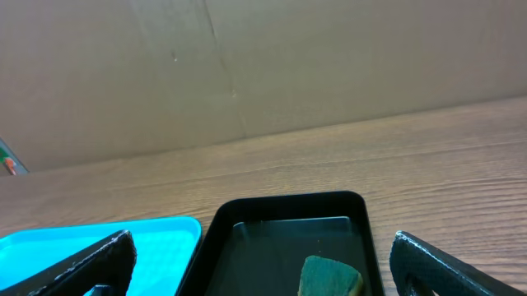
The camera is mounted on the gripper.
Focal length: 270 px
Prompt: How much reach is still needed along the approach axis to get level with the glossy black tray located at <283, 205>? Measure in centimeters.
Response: about 22.0 centimeters

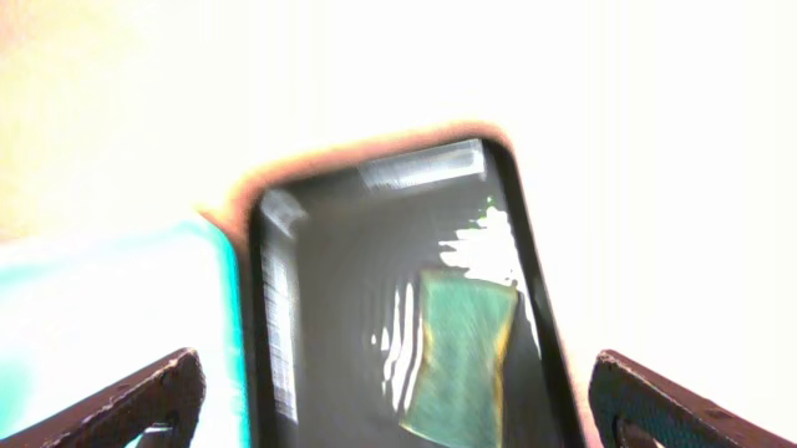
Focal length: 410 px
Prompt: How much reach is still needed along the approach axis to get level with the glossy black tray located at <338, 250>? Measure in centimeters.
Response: about 19.2 centimeters

